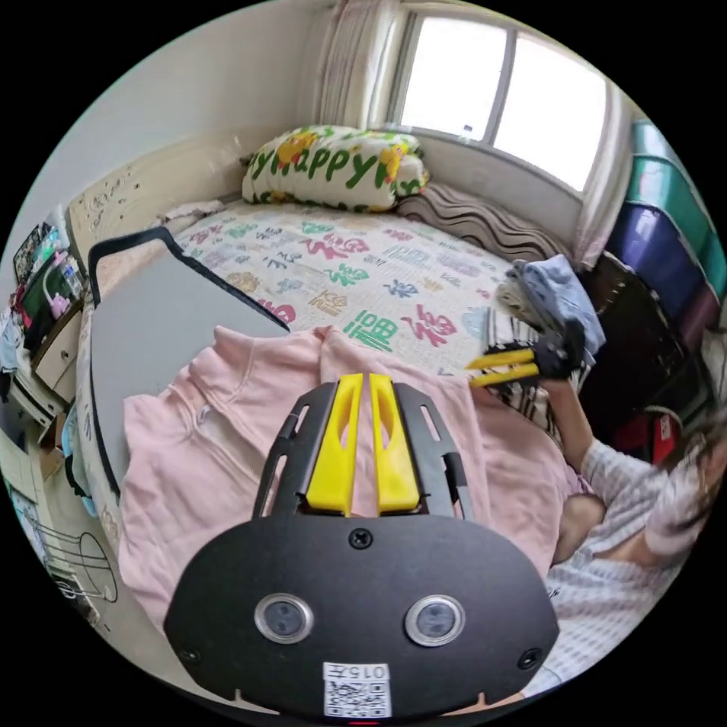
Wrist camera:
From where the picture was taken, the spot at pixel (498, 328) is about 0.451 metres away.
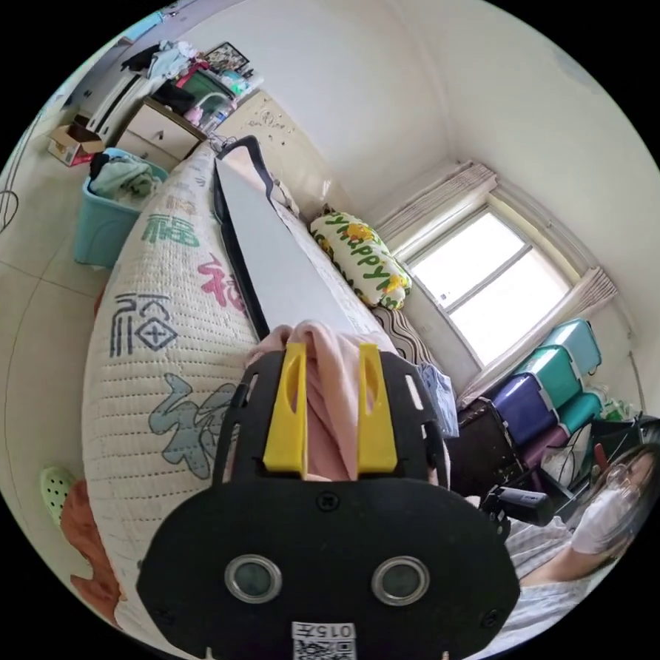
From where the picture was taken, the spot at pixel (200, 197) is about 0.384 metres away.
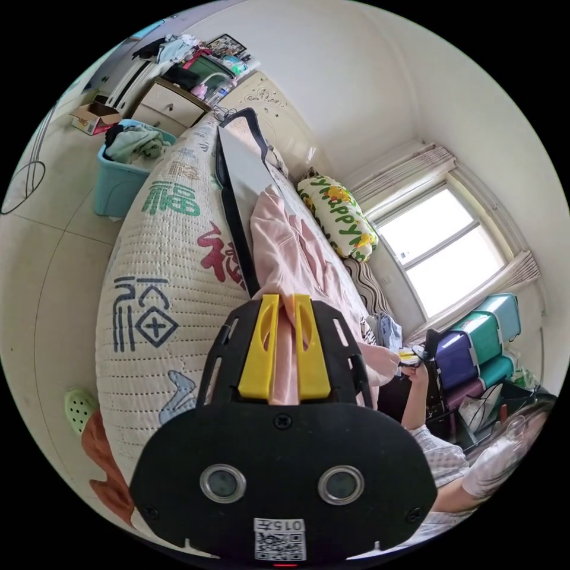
From where the picture was taken, the spot at pixel (148, 286) is about 0.125 metres away.
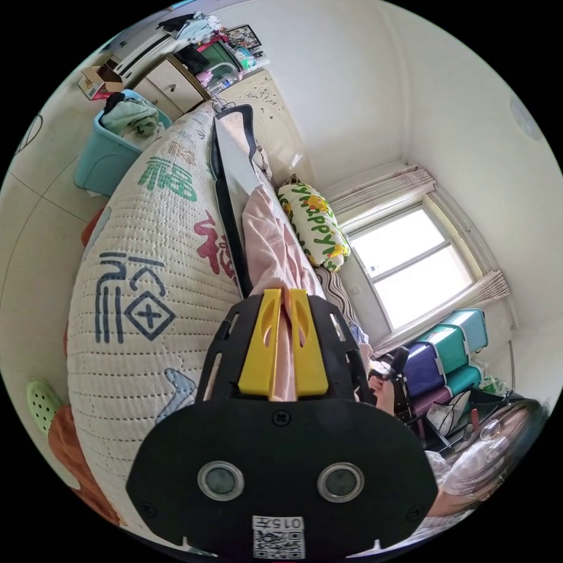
From where the picture was taken, the spot at pixel (237, 387) is about 0.062 metres away.
